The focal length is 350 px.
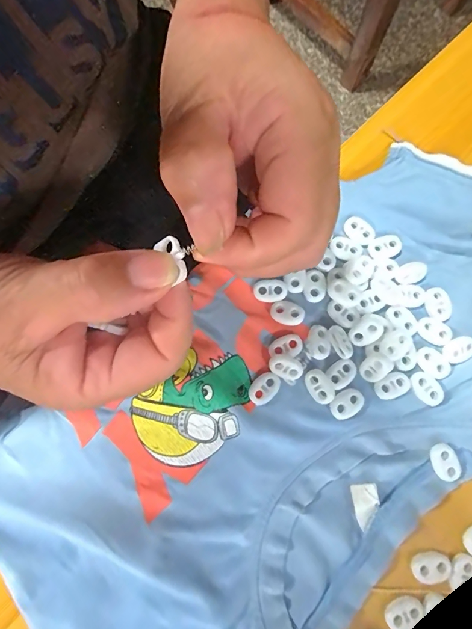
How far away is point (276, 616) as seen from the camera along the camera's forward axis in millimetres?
199

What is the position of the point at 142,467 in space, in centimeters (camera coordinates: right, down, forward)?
(-5.8, 9.5, 21.7)

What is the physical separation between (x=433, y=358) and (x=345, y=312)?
0.204ft

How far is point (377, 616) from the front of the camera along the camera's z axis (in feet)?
0.659

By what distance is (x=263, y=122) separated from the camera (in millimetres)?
115

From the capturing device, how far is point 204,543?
0.208 meters

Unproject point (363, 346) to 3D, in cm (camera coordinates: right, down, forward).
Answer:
(8.4, 2.1, 23.0)

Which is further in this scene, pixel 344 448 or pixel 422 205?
pixel 422 205

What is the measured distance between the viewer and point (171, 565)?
0.202m

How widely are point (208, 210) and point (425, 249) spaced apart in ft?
0.617

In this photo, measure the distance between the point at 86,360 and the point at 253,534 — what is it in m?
0.153

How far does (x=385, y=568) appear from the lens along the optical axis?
0.206 m

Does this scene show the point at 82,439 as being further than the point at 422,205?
No

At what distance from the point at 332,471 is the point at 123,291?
0.169 m

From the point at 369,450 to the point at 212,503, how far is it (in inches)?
3.99

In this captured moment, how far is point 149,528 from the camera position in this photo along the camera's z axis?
0.207 meters

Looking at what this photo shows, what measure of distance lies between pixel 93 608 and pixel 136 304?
196 mm

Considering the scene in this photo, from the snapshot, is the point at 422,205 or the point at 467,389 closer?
the point at 467,389

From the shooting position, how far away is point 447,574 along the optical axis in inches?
7.92

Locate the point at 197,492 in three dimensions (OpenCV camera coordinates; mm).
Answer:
(-23, 109, 215)

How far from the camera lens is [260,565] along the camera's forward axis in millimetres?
206
